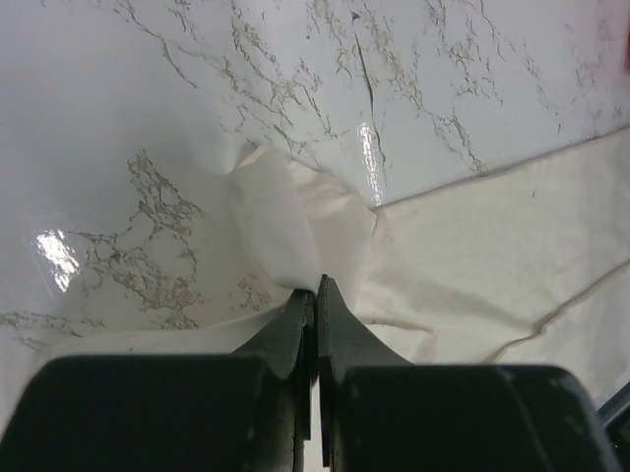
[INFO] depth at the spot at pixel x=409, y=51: 26.9 centimetres.
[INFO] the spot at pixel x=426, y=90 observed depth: 28.3 centimetres.
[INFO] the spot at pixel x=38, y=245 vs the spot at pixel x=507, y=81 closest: The spot at pixel x=38, y=245.
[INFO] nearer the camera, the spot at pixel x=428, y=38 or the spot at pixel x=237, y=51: The spot at pixel x=237, y=51.
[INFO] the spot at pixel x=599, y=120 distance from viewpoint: 38.8 centimetres.
